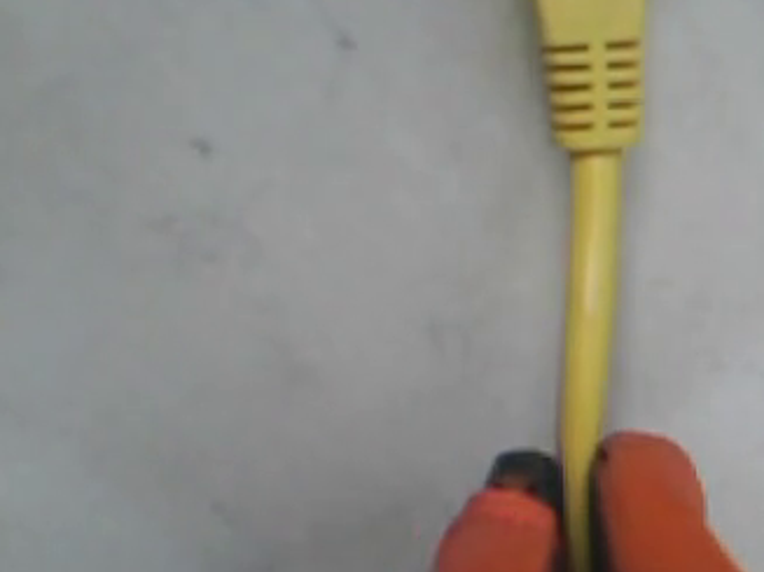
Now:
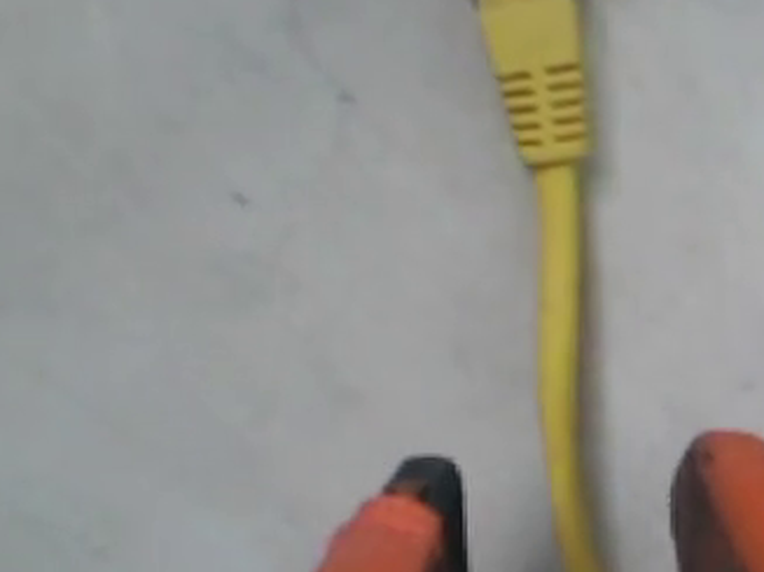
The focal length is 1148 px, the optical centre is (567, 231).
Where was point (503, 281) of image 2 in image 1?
[494, 261]
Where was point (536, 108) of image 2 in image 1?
[590, 86]
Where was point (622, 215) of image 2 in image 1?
[626, 199]
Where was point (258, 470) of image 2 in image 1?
[189, 466]
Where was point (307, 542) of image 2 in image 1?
[239, 547]
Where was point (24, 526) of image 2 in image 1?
out of view
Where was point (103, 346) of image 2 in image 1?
[6, 316]
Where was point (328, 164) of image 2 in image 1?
[313, 117]
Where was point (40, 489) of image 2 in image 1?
out of view
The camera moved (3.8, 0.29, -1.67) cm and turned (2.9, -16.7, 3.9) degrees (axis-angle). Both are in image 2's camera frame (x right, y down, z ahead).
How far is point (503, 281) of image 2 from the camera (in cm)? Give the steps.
In image 1: (494, 261)
Lens distortion: small
Corrected for the turn = (494, 261) rotated by (-2.9, 16.7, -3.9) degrees = (838, 314)
Parallax in x = 838 - 503 = 335 px
Pixels from centre = 838 - 567 = 271 px
Depth = (focal length × move right - pixels from centre × move ahead) / parallax = (1148 × 3.8 - 271 × (-1.67)) / 335 = (4362.4 - (-452.57)) / 335 = 4814.97 / 335 = 14.4 cm
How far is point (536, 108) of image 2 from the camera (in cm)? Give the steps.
In image 1: (590, 86)
Lens distortion: small
Corrected for the turn = (590, 86) rotated by (-2.9, 16.7, -3.9) degrees = (927, 126)
Parallax in x = 927 - 536 = 391 px
Pixels from centre = 927 - 567 = 360 px
Depth = (focal length × move right - pixels from centre × move ahead) / parallax = (1148 × 3.8 - 360 × (-1.67)) / 391 = (4362.4 - (-601.2)) / 391 = 4963.6 / 391 = 12.7 cm
